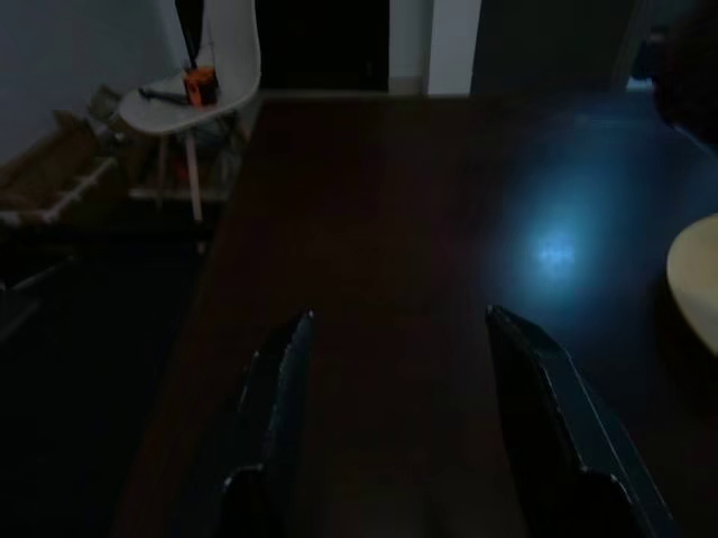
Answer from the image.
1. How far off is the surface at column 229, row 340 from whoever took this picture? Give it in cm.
24.9
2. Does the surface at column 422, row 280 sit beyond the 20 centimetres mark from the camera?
Yes
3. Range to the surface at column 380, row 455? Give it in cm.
19.4
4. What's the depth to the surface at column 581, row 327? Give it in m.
0.252
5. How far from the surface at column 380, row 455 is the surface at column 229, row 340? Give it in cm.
10.7
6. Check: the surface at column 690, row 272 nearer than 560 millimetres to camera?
Yes
